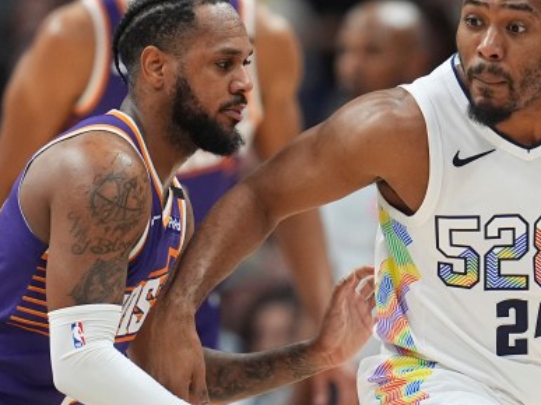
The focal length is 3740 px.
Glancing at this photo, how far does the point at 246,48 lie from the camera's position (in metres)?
11.1

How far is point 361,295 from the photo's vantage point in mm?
11932

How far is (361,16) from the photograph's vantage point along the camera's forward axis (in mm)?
16673

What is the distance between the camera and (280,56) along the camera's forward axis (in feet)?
45.9

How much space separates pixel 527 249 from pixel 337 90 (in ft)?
48.9

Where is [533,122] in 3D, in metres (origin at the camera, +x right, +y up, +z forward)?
(0.80, 0.24, 11.33)

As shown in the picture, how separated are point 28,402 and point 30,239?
1.60 feet

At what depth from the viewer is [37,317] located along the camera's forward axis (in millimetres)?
10648

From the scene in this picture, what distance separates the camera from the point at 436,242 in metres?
11.2

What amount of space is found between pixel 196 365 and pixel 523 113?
50.7 inches

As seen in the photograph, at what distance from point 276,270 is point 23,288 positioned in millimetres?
11530

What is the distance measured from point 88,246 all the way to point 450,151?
1.46m

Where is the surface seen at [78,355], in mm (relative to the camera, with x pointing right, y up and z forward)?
(-520, -416, 10166)

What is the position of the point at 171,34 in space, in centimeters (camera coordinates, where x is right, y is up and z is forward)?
(-29, 49, 1092)

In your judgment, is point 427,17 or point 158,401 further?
point 427,17

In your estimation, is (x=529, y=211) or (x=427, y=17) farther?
(x=427, y=17)

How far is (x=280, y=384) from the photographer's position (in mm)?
11852

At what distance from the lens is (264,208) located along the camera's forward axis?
37.5ft

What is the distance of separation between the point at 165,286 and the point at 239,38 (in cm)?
78

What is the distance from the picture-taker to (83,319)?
10.2 metres
